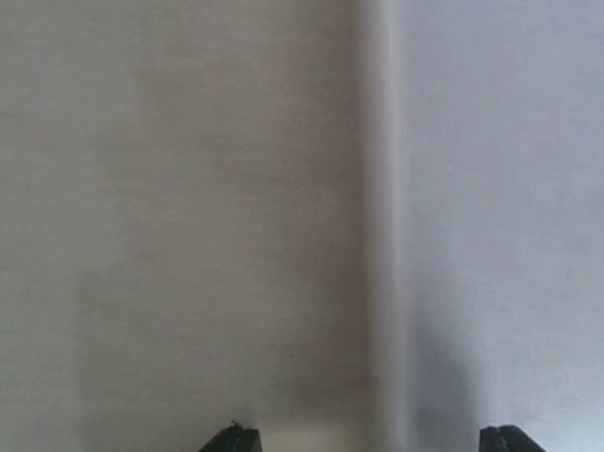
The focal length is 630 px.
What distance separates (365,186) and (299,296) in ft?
0.063

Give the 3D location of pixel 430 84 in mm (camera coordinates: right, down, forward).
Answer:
(19, -20, 90)

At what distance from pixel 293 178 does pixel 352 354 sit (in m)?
0.029

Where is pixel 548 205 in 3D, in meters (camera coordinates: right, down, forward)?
(0.038, -0.003, 0.094)

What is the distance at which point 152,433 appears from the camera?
0.097 metres

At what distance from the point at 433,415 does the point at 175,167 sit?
55 millimetres

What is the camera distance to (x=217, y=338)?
95mm

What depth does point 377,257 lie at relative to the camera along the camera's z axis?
95 millimetres

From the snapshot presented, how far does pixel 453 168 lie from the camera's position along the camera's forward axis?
0.093 meters

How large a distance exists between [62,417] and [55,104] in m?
0.045

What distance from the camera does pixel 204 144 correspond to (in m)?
0.090

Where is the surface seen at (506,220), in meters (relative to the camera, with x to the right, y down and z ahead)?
(0.031, -0.001, 0.094)

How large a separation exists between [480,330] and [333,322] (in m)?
0.023

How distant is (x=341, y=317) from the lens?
0.096 metres

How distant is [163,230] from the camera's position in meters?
0.092

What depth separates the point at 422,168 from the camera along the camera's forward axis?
0.304ft

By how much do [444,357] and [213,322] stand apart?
3.6 centimetres

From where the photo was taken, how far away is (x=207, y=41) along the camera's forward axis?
0.088 metres
